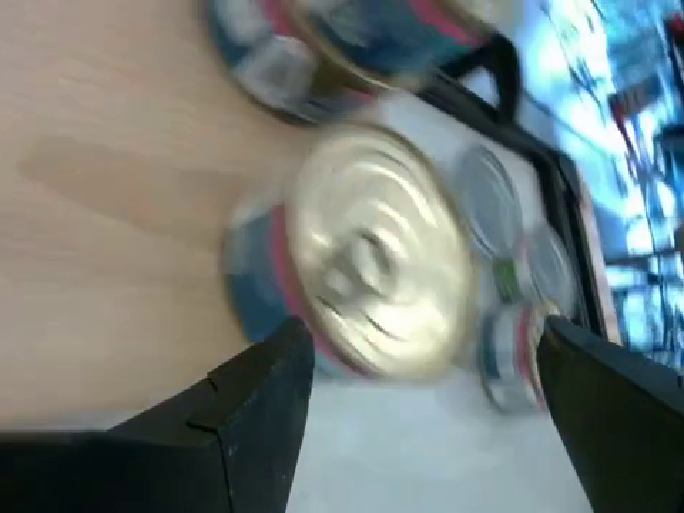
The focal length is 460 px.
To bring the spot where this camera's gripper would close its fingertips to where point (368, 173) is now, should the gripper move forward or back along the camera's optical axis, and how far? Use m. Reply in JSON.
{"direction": "forward", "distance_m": 0.040}

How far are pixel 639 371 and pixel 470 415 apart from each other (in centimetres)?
25.1

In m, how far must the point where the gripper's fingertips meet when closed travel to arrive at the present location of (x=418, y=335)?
0.037

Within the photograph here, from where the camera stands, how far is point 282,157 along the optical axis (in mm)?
178

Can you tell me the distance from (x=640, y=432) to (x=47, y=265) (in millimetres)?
131

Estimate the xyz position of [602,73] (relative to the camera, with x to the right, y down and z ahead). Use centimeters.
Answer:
(180.1, -127.1, 304.2)

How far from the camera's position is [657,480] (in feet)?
0.202

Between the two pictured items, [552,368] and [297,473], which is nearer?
[552,368]

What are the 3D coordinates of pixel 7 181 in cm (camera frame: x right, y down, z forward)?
(-8.0, -1.8, 11.7)

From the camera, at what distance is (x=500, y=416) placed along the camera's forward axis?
0.328 m

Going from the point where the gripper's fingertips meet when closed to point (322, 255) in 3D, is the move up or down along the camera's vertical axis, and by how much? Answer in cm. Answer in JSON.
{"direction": "up", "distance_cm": 2.0}

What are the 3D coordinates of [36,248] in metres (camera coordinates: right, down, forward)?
(-0.074, -0.002, 0.118)

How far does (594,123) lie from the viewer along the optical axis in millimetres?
3111

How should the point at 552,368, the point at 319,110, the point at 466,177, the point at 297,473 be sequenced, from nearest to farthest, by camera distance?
the point at 552,368 → the point at 319,110 → the point at 297,473 → the point at 466,177

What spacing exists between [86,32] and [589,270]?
1.606ft

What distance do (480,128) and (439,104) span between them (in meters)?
0.057

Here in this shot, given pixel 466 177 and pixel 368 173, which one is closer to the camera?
pixel 368 173

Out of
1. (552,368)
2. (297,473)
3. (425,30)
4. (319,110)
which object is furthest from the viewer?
(297,473)

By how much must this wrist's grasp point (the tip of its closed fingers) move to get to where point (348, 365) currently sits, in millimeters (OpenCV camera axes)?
(-18, 12, 28)

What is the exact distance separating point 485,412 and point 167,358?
0.820 ft

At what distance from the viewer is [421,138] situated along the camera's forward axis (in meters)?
0.328

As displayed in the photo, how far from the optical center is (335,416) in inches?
8.93

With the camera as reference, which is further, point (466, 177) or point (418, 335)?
point (466, 177)

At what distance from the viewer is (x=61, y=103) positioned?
0.129 m

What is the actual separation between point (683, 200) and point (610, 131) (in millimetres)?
666

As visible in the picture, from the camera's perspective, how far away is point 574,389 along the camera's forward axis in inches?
3.28

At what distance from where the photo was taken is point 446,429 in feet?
0.926
